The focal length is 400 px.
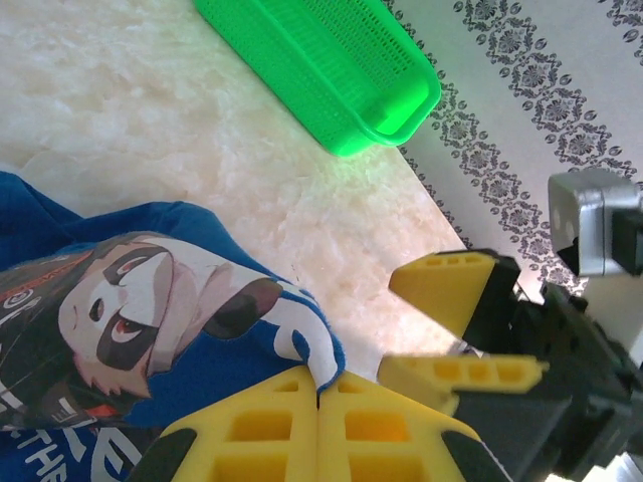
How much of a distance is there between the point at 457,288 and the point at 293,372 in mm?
183

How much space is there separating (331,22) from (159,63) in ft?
1.077

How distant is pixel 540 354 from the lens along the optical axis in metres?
0.194

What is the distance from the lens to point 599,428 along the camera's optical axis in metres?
0.140

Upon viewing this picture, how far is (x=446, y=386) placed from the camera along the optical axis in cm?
14.8

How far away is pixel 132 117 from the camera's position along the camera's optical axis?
41.6cm

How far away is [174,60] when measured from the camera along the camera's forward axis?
0.476 meters

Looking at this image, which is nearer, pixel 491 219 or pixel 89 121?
pixel 89 121

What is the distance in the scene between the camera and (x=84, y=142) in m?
0.379

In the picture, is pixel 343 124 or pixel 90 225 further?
pixel 343 124

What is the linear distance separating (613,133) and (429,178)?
0.279 m

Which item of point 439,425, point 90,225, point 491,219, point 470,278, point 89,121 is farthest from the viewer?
point 491,219

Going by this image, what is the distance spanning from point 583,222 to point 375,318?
347 mm

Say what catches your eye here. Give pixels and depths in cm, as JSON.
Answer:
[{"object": "chest graphic", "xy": [121, 312], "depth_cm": 12.8}]

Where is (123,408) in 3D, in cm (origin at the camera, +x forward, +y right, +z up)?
(13.2, -6.5, -5.5)

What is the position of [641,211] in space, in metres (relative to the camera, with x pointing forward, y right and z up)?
(0.156, 0.130, 0.013)

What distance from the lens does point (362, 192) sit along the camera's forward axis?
1.876 ft

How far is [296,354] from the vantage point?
9.6cm
